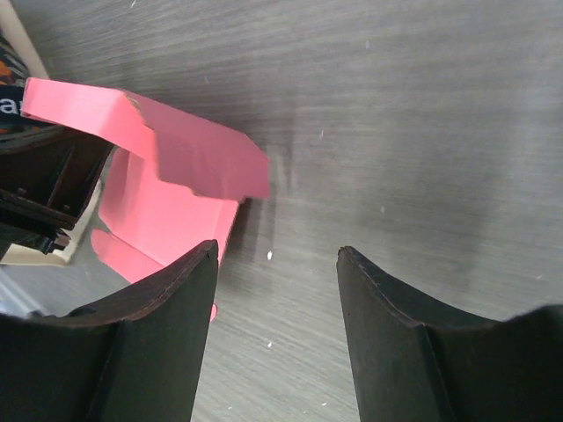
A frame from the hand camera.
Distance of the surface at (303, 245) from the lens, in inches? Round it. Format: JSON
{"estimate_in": 8}
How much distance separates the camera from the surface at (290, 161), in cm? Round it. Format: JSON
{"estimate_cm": 21}
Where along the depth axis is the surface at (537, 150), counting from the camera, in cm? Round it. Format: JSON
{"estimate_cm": 13}
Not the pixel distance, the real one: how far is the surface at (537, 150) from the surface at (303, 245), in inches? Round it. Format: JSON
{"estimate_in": 5}
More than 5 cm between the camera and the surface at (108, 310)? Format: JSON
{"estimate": true}
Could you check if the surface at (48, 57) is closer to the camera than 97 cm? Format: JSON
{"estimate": true}
